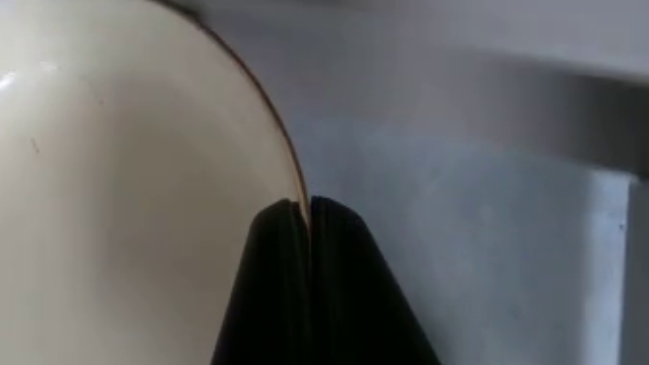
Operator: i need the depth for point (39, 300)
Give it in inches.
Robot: 6.0 inches
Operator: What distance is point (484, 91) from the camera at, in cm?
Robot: 55.5 centimeters
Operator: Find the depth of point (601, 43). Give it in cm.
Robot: 29.2 centimeters
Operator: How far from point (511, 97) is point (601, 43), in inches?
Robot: 10.3 inches
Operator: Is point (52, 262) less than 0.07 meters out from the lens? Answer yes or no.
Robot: no
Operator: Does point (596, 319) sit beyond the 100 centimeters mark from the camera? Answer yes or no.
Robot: no
